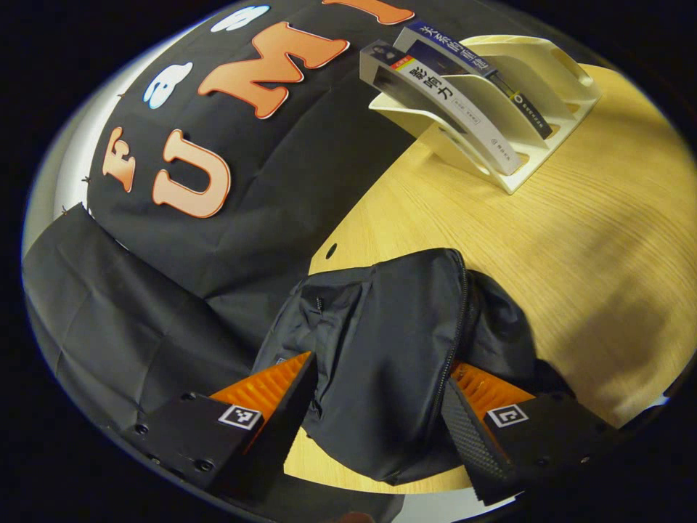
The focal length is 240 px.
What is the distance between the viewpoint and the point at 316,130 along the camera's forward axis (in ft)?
1.81

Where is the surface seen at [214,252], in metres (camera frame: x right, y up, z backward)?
(-0.489, 0.039, -0.746)

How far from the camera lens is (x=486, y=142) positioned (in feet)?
0.58

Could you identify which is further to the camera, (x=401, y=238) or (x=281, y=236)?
(x=281, y=236)

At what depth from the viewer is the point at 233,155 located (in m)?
0.55

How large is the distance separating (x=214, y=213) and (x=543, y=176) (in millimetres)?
820

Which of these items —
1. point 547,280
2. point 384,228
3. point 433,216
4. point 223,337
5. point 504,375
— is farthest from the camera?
point 223,337

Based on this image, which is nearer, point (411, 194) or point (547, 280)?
point (547, 280)

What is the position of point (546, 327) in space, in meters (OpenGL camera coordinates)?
(0.139, -0.053, -0.113)

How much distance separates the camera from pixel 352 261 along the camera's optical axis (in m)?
0.49

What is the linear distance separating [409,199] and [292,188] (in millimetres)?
385

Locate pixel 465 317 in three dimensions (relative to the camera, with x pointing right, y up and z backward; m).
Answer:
(0.074, -0.041, -0.130)

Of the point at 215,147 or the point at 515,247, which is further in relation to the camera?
the point at 215,147

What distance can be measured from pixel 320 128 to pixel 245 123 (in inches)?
8.69

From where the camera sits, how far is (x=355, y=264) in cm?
47.4

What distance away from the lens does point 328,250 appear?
671 millimetres

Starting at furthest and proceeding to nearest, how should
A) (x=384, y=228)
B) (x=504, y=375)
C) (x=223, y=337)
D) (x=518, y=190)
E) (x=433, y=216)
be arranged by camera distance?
(x=223, y=337), (x=384, y=228), (x=433, y=216), (x=518, y=190), (x=504, y=375)

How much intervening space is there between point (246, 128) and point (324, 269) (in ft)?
1.70

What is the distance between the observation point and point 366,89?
47.7 cm

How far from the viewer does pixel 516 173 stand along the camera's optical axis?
198mm

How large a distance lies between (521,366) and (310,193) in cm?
68.4

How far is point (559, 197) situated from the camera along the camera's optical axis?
14.5 cm

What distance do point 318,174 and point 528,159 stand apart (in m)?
0.56
